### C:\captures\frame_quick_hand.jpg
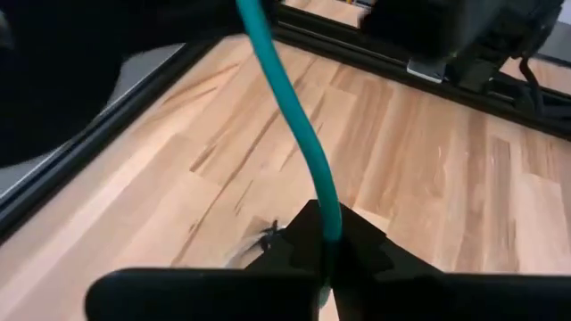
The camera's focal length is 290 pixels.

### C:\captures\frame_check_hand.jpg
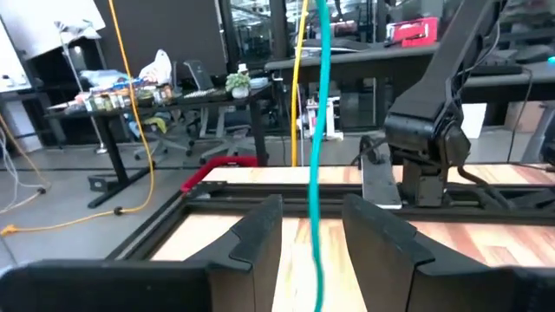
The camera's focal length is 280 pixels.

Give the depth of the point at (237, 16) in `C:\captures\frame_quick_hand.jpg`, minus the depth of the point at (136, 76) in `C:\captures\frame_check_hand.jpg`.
-326.2 cm

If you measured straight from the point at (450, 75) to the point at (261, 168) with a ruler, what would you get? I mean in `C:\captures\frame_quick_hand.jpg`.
Around 29.9 cm

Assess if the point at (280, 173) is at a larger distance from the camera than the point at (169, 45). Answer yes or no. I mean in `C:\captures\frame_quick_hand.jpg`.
Yes

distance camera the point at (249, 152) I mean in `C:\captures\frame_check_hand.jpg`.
Around 269.0 cm

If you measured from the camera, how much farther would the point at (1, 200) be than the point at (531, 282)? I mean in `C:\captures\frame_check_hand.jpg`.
Around 258.0 cm

